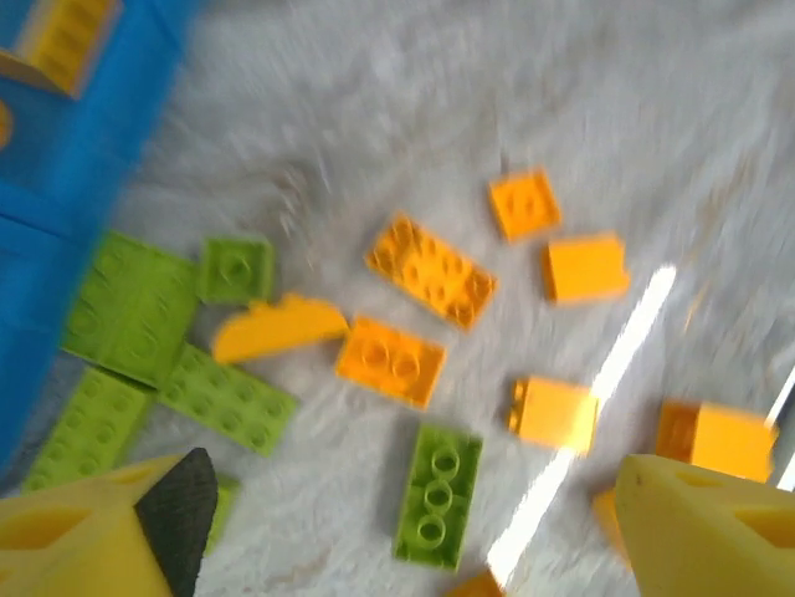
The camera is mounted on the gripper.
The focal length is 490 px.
lateral delta fingertips to the lime green brick at (436, 496) Answer: right 1.3cm
In this image, how far are the gripper's fingertips from the loose legos at (430, 271)? Answer: approx. 16.1cm
How far ahead of your fingertips is the orange brick at (391, 361), counting only the way the gripper faces? Answer: approx. 13.3cm
Say whether I should move up or down, in my camera's view, to point at the lime green brick at (436, 496). Answer: down
Which way, and how far, should the hand shift sideways to be centered on the orange brick at (391, 361)? Answer: left 0.9cm
Is the lime green brick at (436, 496) still farther away than 6.8cm along the line the tool tip is pointing? Reply YES or NO. Answer: YES
